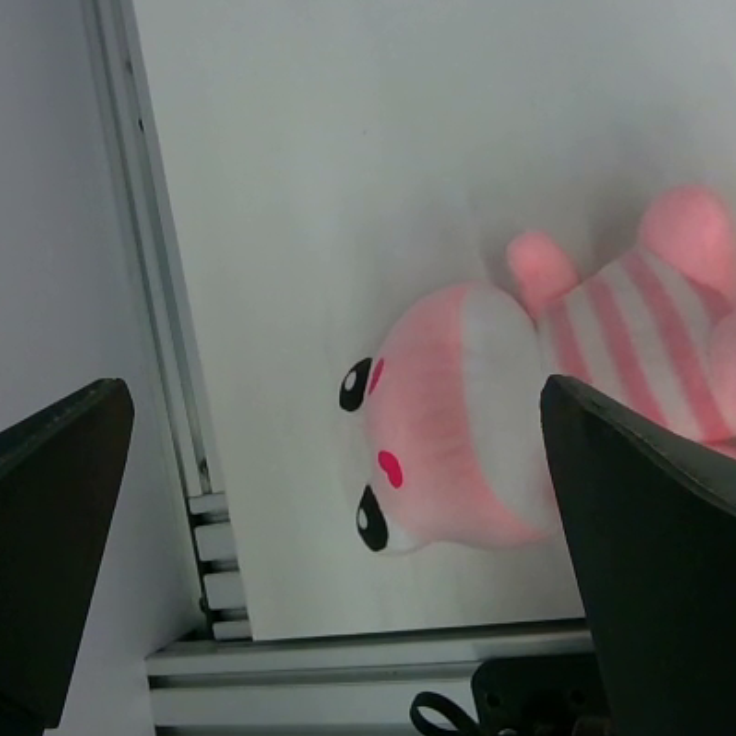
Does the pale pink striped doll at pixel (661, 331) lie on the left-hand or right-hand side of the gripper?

Right

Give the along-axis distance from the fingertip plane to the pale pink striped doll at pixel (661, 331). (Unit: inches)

3.2 in

